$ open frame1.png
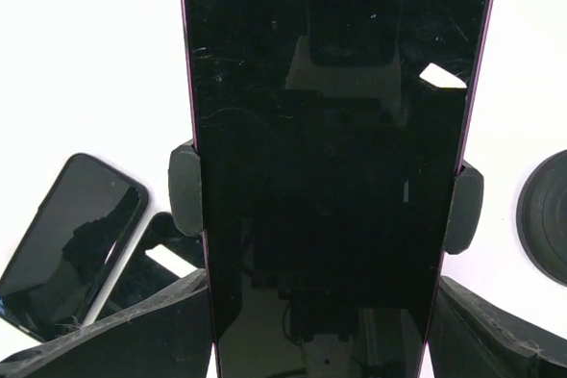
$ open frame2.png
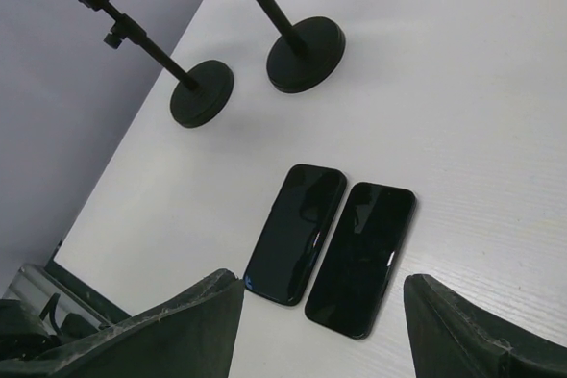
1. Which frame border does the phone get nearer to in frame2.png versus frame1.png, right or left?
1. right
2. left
1.
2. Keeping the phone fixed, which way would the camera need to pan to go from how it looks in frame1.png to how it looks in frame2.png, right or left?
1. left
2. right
1.
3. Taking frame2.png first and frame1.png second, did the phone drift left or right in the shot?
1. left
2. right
1.
